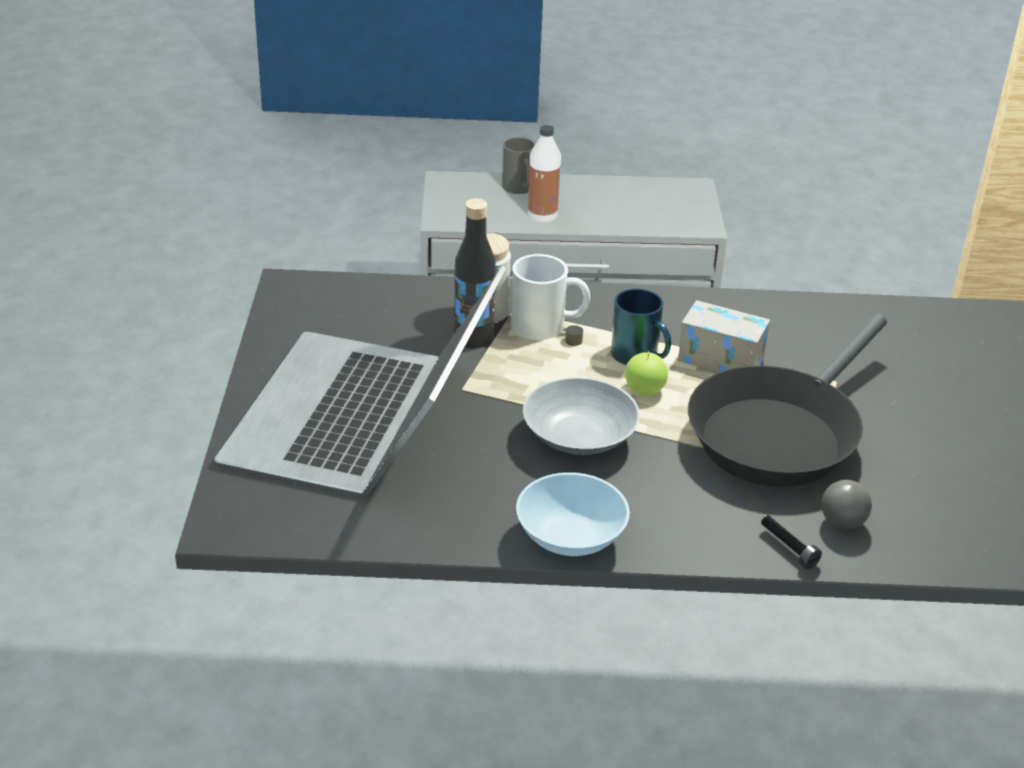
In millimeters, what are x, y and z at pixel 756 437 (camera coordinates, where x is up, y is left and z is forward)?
(-74, -340, 2081)

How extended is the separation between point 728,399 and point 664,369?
0.102 metres

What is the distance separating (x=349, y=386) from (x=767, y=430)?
0.595 meters

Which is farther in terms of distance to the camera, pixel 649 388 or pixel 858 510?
pixel 649 388

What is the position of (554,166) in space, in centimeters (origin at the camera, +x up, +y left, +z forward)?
(46.7, -9.1, 320.8)

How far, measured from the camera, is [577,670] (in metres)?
2.857

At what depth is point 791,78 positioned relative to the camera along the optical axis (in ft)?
16.504

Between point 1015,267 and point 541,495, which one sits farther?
point 1015,267

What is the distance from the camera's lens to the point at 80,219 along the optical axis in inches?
163.13

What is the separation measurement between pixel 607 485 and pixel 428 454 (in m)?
0.263

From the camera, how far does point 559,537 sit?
1.906 meters

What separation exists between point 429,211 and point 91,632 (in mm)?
1144

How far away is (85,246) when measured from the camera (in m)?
4.031

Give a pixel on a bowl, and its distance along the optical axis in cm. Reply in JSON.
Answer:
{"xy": [572, 513], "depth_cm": 194.2}

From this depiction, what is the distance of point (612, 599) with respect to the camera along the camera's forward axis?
9.890ft

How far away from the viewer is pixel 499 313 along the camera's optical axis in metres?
2.283

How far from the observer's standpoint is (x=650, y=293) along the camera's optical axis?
2212 millimetres

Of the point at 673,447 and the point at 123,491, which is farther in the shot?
the point at 123,491
